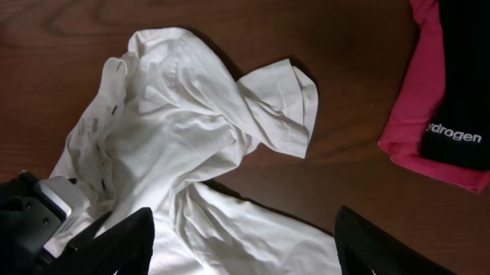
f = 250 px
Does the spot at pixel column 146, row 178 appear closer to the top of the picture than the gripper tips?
yes
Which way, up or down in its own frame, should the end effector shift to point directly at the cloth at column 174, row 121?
down
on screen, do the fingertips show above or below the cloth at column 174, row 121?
below
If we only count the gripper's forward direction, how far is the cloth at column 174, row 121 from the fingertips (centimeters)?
23.5 cm
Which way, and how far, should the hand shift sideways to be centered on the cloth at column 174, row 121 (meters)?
left by 0.092 m
